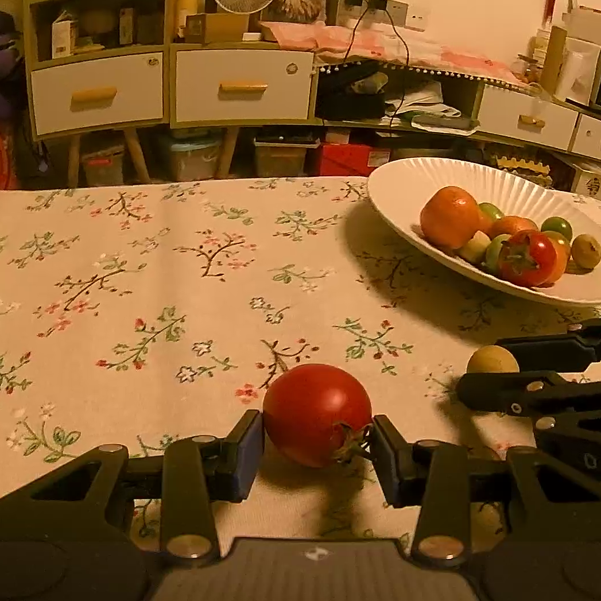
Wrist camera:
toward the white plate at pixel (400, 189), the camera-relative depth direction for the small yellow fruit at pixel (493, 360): farther
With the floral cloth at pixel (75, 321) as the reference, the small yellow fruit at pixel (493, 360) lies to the right in the picture.
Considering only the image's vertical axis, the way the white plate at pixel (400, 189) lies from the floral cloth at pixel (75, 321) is up.
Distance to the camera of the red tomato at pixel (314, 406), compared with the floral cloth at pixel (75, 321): closer.
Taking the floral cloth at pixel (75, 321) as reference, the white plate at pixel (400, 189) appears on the right side in the photo.
